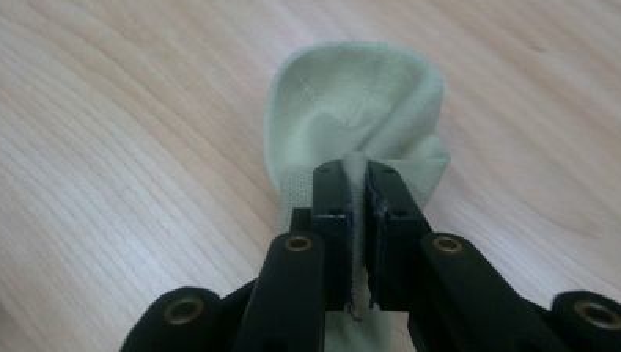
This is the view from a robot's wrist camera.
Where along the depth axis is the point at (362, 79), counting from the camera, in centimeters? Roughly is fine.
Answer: around 15 centimeters
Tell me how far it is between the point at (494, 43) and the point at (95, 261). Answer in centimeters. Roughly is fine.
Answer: around 22 centimeters
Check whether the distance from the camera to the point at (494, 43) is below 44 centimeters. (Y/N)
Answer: Y
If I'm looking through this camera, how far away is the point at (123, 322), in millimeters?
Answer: around 148 millimeters
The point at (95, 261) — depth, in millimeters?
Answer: around 154 millimeters
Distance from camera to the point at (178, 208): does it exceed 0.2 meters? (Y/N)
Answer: N
